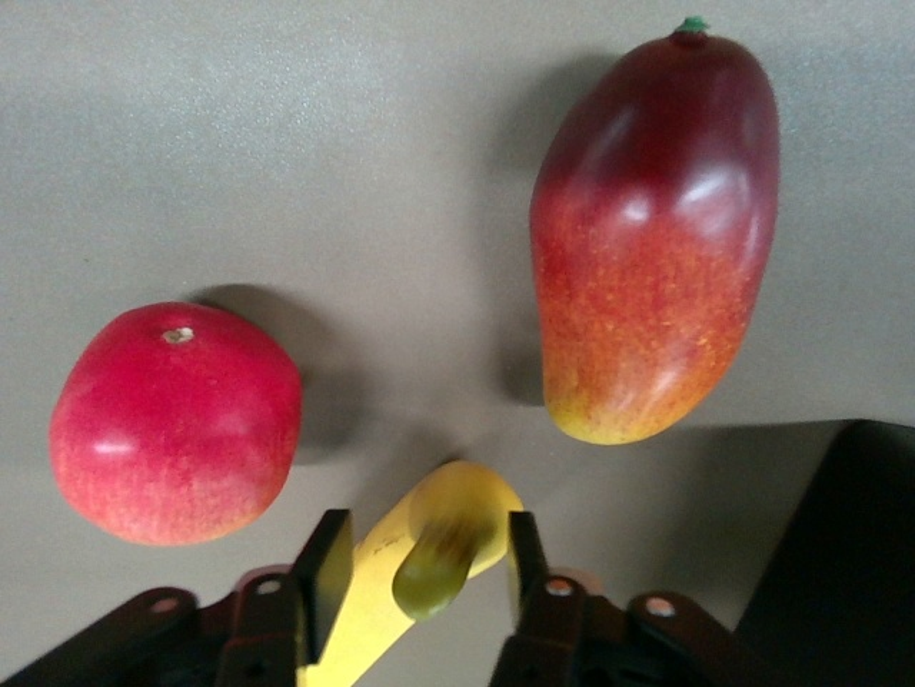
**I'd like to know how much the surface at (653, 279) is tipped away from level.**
8°.

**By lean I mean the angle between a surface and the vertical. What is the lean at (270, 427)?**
23°.

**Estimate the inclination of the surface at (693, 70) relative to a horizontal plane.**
39°.

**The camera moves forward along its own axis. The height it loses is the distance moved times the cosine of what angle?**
23°.

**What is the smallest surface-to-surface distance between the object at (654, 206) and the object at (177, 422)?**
3.2 inches.

